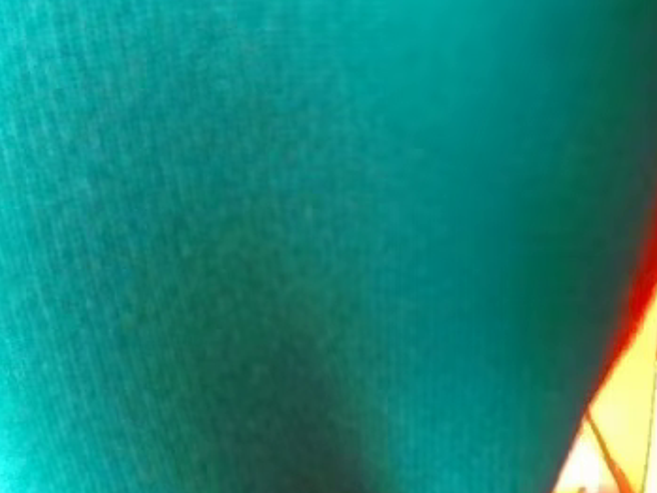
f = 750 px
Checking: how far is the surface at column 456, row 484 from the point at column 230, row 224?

2.7 cm

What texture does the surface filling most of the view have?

A fine, woven-looking ribbed texture

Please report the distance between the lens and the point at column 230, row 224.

4.8 cm

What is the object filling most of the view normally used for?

Can't tell; it's too close and blurry

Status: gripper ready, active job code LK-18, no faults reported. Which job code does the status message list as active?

The active job code is LK-18.

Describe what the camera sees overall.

A blurry, close-up surface that looks like teal fabric fills almost the whole view, with darker shaded patches on it. At the lower right, a red edge borders a bright yellow and white area with thin dark lines. It is too close and blurred to tell what the main object is.

